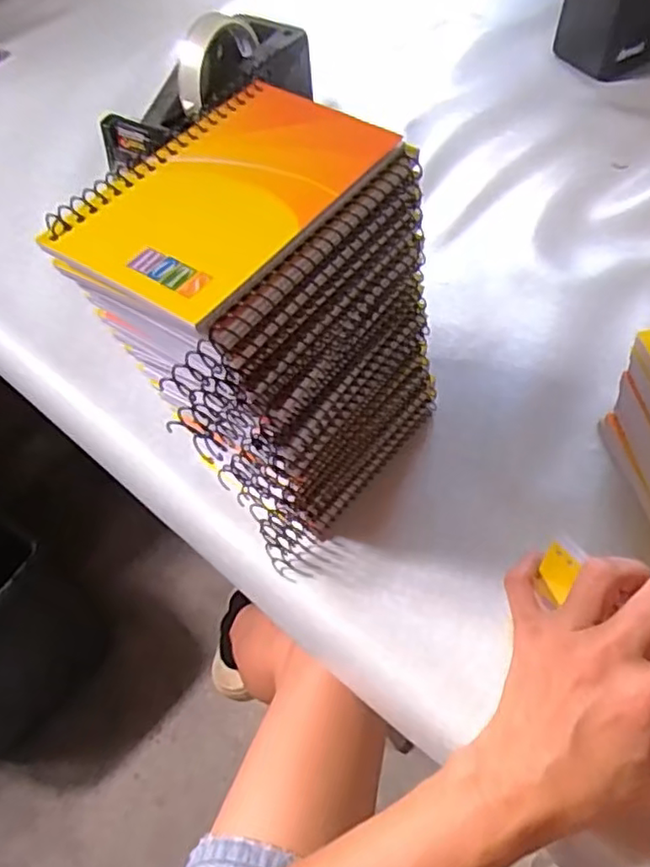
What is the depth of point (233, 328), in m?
0.29
